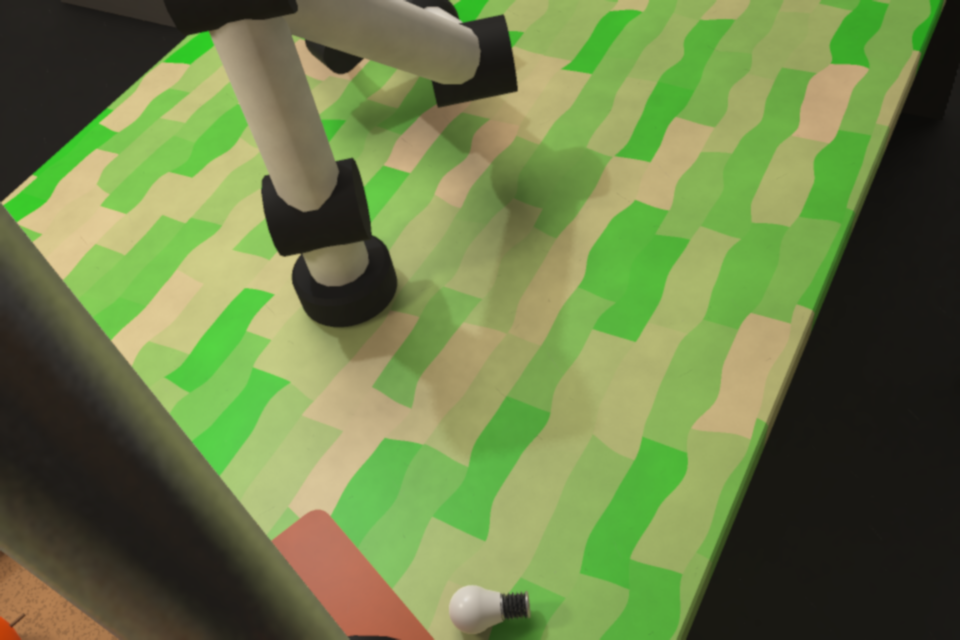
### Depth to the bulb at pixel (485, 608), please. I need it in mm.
564 mm

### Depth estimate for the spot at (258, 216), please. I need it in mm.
858 mm

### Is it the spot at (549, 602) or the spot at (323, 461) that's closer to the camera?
The spot at (549, 602)

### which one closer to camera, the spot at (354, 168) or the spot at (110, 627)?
The spot at (110, 627)

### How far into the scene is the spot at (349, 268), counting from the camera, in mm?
729 mm

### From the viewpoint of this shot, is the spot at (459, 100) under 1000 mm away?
Yes

